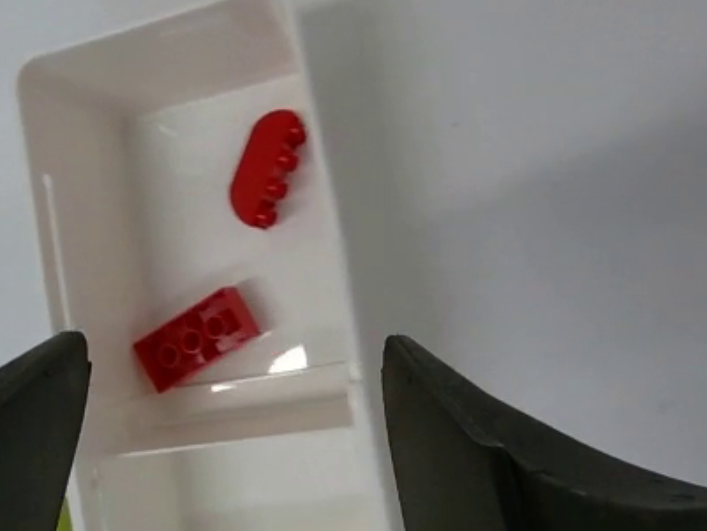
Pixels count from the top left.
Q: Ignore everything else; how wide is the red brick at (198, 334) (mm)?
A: 31 mm, roughly.
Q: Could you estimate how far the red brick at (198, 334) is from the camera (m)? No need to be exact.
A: Around 0.38 m.
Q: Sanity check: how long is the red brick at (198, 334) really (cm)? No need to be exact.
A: It's about 7 cm long.
